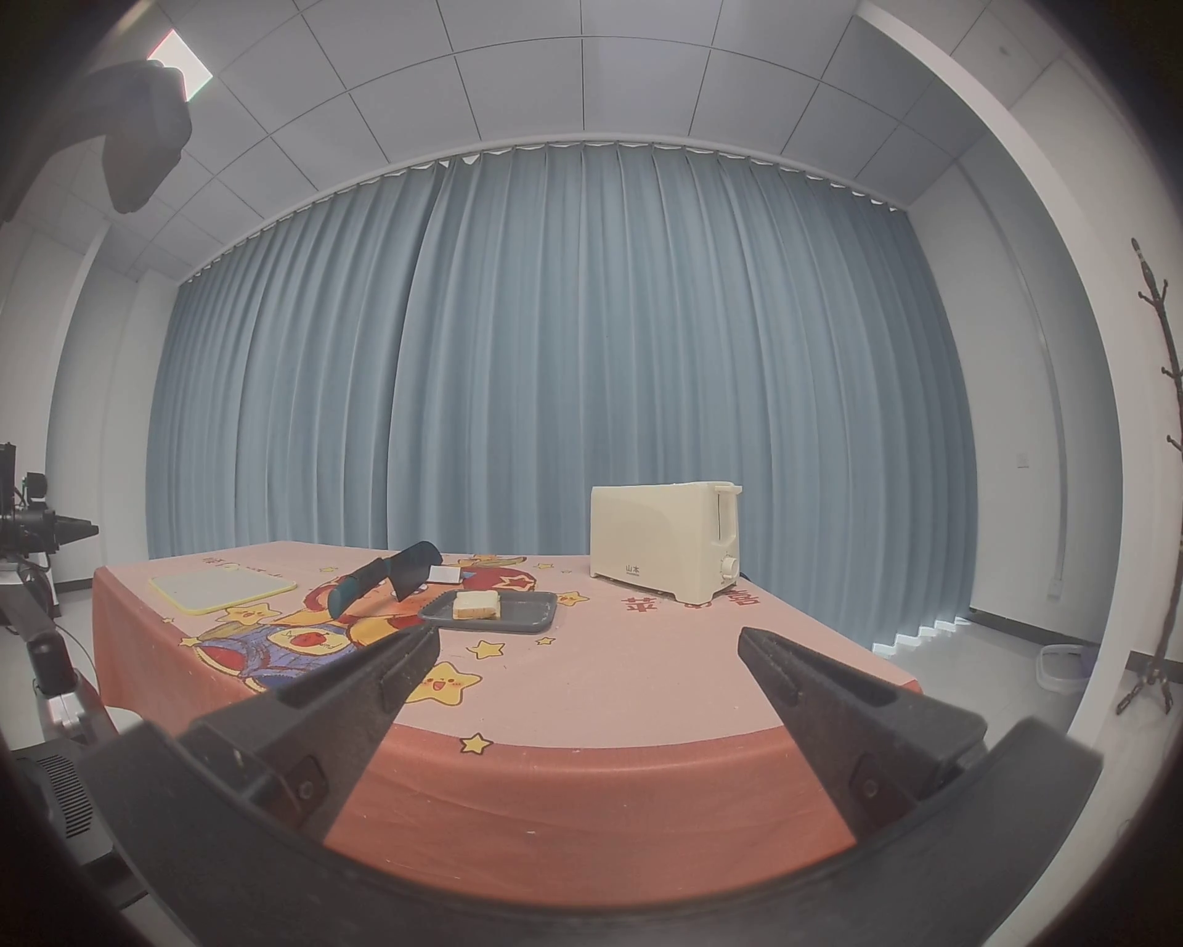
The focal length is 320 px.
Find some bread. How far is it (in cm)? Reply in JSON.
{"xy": [470, 603], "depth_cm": 33.8}
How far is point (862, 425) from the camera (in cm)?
120.2
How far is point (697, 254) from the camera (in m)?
1.256
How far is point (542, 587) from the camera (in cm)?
47.8
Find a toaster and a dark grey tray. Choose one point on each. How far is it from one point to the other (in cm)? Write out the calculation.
Toaster: at (663, 537), depth ≈ 42.4 cm
Dark grey tray: at (527, 613), depth ≈ 36.4 cm
Gap across the image ≈ 19.1 cm
Depth gap = 42.4 − 36.4 = 6.0 cm
Distance = √(gap across the image² + depth gap²) = √(19.1² + 6.0²) = 20.0 cm
